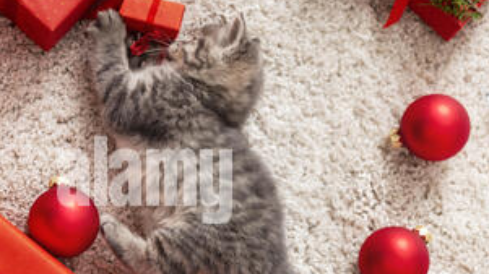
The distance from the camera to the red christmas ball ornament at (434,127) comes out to 33.8 in.
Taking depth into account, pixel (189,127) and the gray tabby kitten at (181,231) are 3.6 in apart.
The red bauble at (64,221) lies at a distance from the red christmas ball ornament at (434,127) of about 13.1 in.
